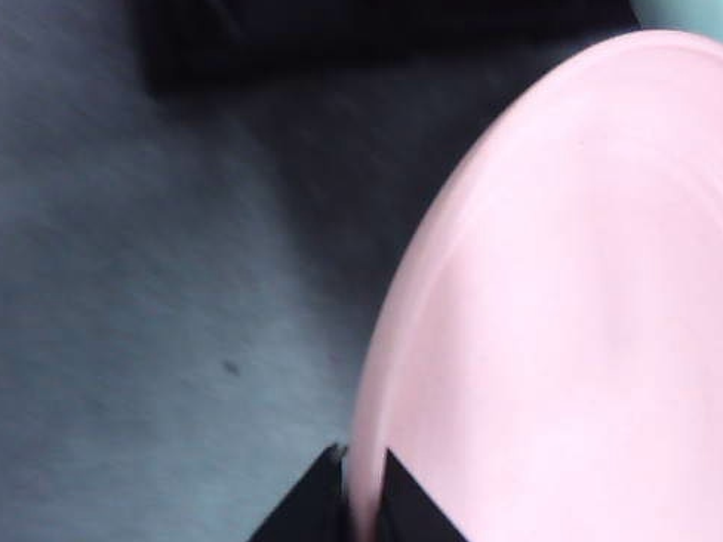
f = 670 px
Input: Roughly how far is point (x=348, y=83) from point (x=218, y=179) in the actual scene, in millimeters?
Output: 72 millimeters
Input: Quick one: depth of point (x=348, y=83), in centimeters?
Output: 30.1 centimeters
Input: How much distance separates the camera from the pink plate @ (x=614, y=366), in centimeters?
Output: 17.9 centimeters
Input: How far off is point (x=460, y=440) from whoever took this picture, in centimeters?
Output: 15.0 centimeters
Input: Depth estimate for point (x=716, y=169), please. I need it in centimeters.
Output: 18.8 centimeters
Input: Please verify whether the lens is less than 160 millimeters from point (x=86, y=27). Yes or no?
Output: no
